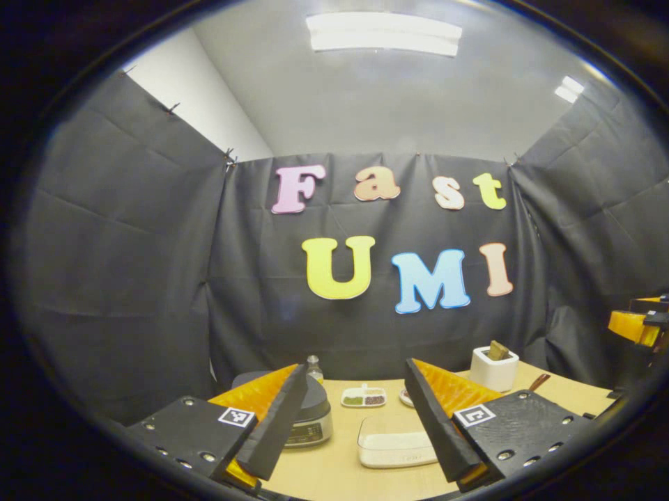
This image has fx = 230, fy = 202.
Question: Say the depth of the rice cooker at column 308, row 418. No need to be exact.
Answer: 381 mm

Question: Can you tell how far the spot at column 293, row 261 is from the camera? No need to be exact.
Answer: 1115 mm

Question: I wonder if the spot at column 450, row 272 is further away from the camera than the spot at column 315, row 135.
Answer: no

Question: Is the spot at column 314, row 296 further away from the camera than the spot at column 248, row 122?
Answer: no

